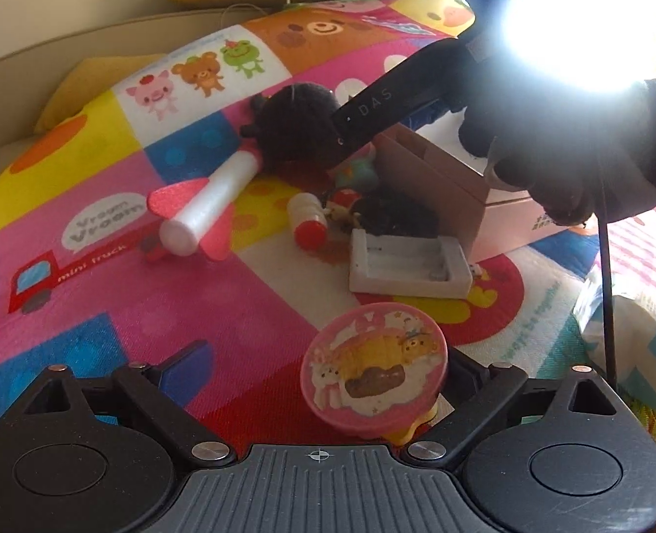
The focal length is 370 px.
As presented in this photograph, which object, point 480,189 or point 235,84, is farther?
point 235,84

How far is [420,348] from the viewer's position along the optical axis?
0.12 metres

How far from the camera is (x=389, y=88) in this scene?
0.18m

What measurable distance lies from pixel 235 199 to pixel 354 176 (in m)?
0.10

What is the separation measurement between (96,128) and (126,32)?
2.306 ft

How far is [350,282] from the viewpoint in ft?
0.73

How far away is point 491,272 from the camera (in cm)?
24.7

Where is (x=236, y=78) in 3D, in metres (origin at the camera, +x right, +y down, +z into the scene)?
(-0.106, -0.219, 0.378)

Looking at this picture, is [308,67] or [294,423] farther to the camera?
[308,67]

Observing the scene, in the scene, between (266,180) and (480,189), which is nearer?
(480,189)

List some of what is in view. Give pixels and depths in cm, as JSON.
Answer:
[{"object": "round pink glitter case", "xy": [374, 376], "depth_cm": 11.8}, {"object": "open pink box", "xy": [459, 187], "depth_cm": 23.5}, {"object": "black plush", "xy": [298, 120], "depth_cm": 30.4}, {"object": "white battery charger", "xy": [408, 265], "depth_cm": 22.9}]

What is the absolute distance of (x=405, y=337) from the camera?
12.2 cm

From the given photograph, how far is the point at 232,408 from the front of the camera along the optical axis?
157 millimetres

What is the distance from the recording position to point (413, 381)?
11.2cm

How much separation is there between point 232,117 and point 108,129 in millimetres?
142

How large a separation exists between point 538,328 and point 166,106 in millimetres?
408

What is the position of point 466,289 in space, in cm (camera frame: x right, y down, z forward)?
(8.6, 1.4, 21.6)

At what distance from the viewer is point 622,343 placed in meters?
0.15
